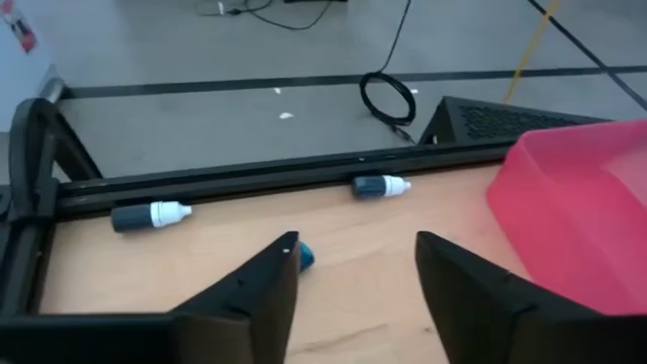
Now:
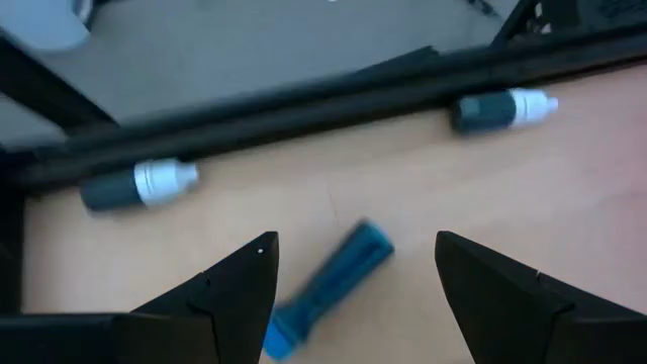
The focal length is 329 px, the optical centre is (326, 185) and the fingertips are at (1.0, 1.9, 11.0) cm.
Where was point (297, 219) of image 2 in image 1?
[253, 244]
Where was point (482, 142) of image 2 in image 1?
[368, 204]
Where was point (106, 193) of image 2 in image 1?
[129, 218]
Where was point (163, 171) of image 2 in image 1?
[169, 207]
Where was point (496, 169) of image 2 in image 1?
[377, 221]
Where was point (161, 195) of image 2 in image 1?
[166, 222]
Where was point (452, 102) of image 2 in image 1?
[351, 179]
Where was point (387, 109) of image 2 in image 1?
[312, 181]
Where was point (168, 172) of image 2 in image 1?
[172, 208]
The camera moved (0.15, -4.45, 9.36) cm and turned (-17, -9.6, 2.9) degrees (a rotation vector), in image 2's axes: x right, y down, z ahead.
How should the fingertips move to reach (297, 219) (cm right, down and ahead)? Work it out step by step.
Same point in image 1: (253, 244)
Lens distortion: small
Without the rotation = (253, 244) rotated by (17, 9.6, -2.9) degrees = (311, 147)
Shift in y = 147 - 219 = -72 px
Pixels from centre = 147 - 185 = -38 px
Depth = (focal length * move down - pixels from centre * move ahead) / shift = (329 * (-4.45) - (-38) * 9.36) / (-72) = (-1464.05 - (-355.68)) / (-72) = -1108.37 / (-72) = 15.4 cm
Right of the camera = (x - centre x) * depth / focal length = (297 - 326) * 15.4 / 329 = -1.4 cm
Down from the camera = (y - centre y) * depth / focal length = (219 - 185) * 15.4 / 329 = 1.6 cm
From the fingertips = (right, down, depth) - fingertips = (-1.4, 1.6, 15.4) - (1.0, 1.9, 11.0) = (-2.4, -0.3, 4.4) cm
Between the fingers? no
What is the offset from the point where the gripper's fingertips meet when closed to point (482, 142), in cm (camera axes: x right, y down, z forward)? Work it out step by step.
Same point in image 1: (368, 204)
Lens distortion: small
Without the rotation = (368, 204) rotated by (17, 9.6, -2.9) degrees = (427, 100)
Shift in x = 427 - 482 = -55 px
Pixels from centre = 427 - 326 = 101 px
Depth = (focal length * move right - pixels from centre * move ahead) / shift = (329 * 0.15 - 101 * 9.36) / (-55) = (49.35 - 945.36) / (-55) = -896.01 / (-55) = 16.3 cm
Right of the camera = (x - centre x) * depth / focal length = (482 - 326) * 16.3 / 329 = 7.7 cm
Down from the camera = (y - centre y) * depth / focal length = (142 - 185) * 16.3 / 329 = -2.1 cm
From the fingertips = (right, down, depth) - fingertips = (7.7, -2.1, 16.3) - (1.0, 1.9, 11.0) = (6.7, -4.0, 5.3) cm
Between the fingers? no
